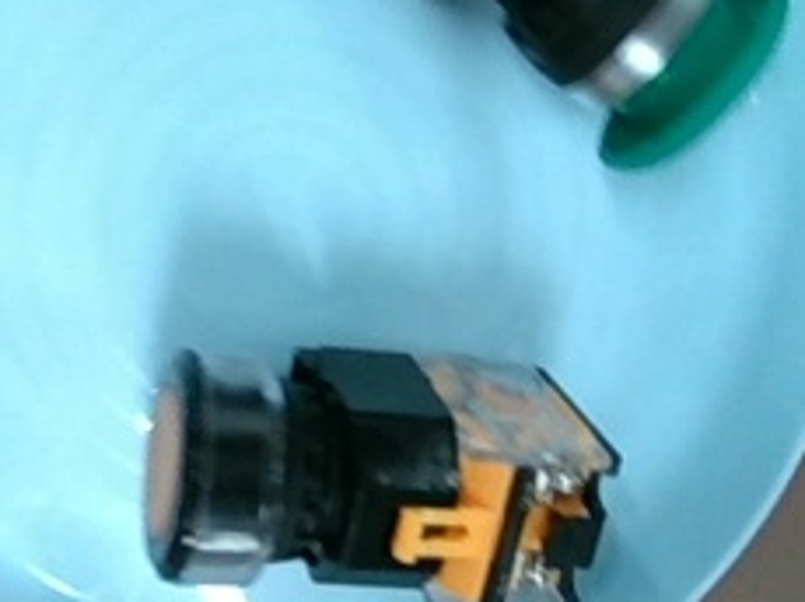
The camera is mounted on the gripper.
**How wide is the orange switch located at (355,467), for grasping purposes?**
It measures about 37 mm.

**I need the length of the orange switch located at (355,467).**
About 71 mm.

